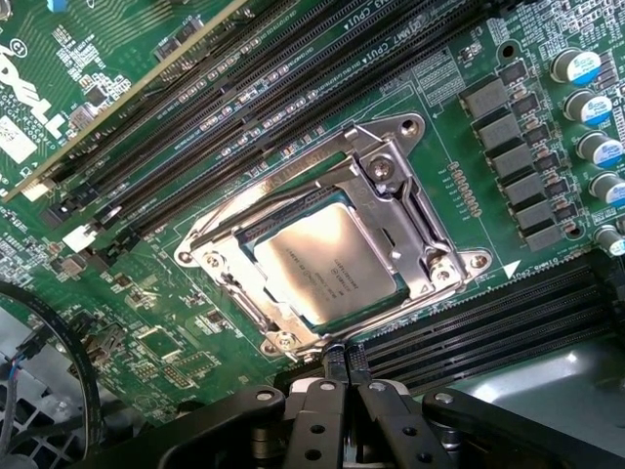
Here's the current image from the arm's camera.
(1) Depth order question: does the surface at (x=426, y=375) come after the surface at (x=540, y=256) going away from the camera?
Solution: yes
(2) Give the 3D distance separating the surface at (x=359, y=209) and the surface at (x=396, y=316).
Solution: About 2.0 inches, straight-line.
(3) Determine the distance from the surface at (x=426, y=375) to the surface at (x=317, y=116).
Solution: I'd say 4.7 inches.
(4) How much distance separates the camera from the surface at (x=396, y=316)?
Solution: That's 6.0 inches.
